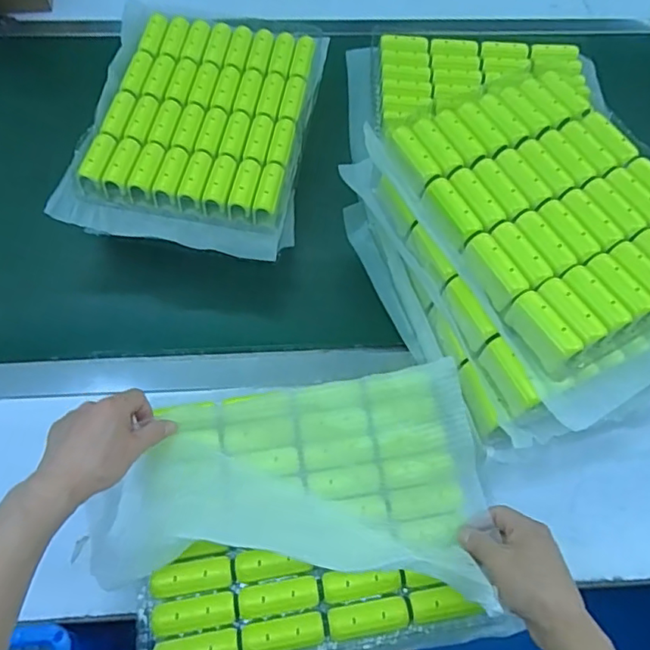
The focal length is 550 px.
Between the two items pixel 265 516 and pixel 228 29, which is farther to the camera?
pixel 228 29

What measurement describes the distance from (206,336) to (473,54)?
24.18 inches

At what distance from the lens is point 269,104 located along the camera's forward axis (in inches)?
30.48

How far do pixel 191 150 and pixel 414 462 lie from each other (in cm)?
48.5

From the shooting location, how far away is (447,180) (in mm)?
607

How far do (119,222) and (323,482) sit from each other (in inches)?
16.58

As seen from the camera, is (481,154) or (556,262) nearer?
(556,262)

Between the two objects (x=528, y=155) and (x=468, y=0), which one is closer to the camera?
(x=528, y=155)

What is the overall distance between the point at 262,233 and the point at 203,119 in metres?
0.187

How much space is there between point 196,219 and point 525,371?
17.52 inches

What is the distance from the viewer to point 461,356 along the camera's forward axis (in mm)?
609

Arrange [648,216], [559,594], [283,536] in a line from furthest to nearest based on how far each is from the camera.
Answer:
[648,216], [283,536], [559,594]

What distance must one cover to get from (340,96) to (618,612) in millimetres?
1397

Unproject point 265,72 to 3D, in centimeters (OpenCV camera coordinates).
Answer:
(-8.7, -36.7, 79.7)

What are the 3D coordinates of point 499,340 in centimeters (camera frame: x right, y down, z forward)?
(18.3, 1.7, 57.6)

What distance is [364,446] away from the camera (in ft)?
1.934

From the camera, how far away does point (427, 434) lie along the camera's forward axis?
0.571 metres

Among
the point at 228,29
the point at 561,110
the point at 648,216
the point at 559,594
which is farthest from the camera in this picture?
the point at 228,29

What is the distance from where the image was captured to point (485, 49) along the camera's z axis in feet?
2.910

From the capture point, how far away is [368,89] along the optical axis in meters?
0.863

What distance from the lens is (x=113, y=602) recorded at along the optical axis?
59.6cm

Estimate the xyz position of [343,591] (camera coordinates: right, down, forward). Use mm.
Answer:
(18, 259, 540)

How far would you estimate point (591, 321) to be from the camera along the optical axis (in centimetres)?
53.4
